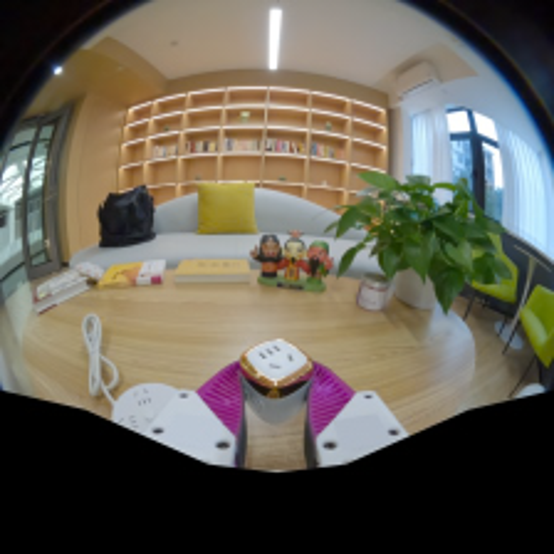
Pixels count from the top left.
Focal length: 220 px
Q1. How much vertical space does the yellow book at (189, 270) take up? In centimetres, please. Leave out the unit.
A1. 2.8

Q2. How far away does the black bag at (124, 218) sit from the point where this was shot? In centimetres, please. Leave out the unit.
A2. 92.5

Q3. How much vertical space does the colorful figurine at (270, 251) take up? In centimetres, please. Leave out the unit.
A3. 11.4

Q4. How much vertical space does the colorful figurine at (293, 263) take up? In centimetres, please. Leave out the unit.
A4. 12.8

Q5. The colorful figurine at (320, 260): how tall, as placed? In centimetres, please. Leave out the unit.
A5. 11.1

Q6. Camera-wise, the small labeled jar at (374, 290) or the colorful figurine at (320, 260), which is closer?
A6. small labeled jar

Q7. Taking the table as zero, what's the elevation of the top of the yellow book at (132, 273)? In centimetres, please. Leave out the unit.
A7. 2.4

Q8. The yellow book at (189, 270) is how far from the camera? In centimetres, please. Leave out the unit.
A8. 54.2

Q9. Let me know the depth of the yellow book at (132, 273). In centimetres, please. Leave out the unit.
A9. 50.7

